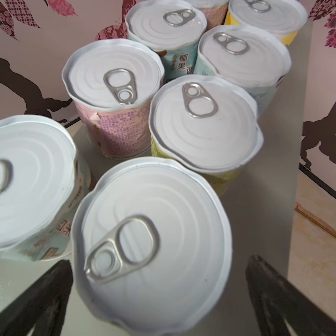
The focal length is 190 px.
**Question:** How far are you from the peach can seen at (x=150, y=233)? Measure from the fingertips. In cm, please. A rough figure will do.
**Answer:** 2 centimeters

